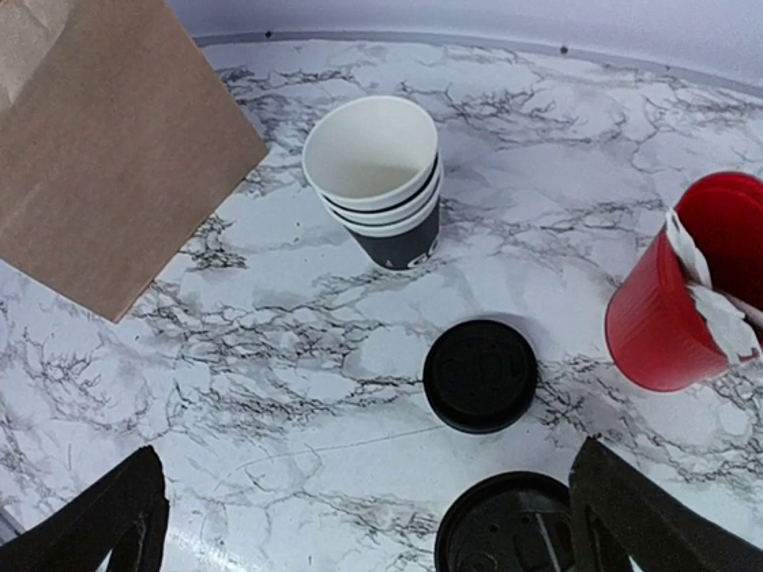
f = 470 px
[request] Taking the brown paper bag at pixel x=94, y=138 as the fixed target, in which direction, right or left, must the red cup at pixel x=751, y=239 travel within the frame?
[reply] Left
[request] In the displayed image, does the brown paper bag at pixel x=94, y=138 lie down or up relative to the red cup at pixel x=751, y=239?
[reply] Up
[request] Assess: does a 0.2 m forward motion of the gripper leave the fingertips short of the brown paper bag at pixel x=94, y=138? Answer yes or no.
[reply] Yes
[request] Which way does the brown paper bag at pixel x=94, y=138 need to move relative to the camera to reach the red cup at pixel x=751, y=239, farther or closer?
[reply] Closer
